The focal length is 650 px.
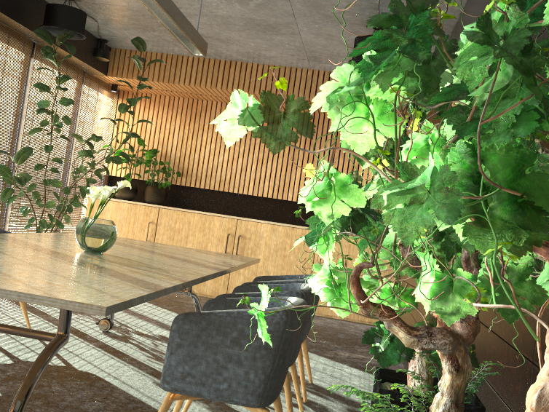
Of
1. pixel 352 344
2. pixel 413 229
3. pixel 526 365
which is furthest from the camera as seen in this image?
pixel 352 344

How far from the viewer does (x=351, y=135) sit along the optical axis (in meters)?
0.92

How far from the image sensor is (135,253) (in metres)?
4.97

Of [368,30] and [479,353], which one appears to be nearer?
[479,353]

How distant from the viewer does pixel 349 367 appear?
20.8 ft

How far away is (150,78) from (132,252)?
16.2ft

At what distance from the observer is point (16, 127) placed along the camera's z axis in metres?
7.75

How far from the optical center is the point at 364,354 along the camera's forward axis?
7.12 m

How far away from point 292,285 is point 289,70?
5.16 metres

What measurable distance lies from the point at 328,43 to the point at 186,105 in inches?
139

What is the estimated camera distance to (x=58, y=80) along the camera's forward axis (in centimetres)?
742

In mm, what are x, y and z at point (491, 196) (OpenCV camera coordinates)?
(254, -12, 764)

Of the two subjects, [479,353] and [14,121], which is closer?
[479,353]

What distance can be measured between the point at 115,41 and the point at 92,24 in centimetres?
80

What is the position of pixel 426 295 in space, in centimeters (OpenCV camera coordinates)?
(24, 14, 104)

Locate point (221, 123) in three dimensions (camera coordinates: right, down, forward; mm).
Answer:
(-73, -115, 894)

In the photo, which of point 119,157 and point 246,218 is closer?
point 119,157

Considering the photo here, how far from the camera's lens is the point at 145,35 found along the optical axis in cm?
851

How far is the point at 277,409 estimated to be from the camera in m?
3.66

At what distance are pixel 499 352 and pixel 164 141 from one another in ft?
27.6

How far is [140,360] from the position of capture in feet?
17.8

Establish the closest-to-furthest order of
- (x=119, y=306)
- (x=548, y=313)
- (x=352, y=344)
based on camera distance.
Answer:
1. (x=548, y=313)
2. (x=119, y=306)
3. (x=352, y=344)

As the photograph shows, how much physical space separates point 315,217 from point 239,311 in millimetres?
1778
